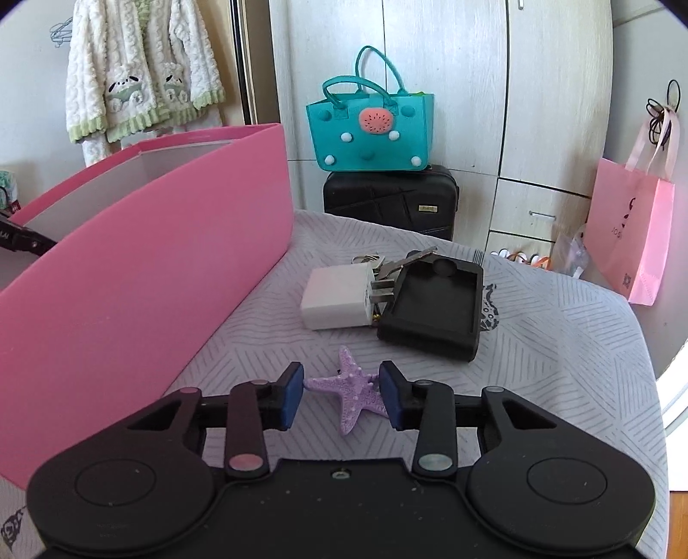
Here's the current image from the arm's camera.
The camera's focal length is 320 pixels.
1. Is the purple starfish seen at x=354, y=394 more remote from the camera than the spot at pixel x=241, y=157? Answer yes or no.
No.
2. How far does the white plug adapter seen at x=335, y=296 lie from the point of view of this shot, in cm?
20.0 cm.
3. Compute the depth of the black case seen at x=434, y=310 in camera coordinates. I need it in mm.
204 mm.
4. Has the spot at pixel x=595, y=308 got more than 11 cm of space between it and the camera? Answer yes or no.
Yes.
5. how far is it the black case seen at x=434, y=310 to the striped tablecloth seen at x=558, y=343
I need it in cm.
9.6 cm.
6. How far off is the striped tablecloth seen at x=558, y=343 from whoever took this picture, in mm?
186 mm.
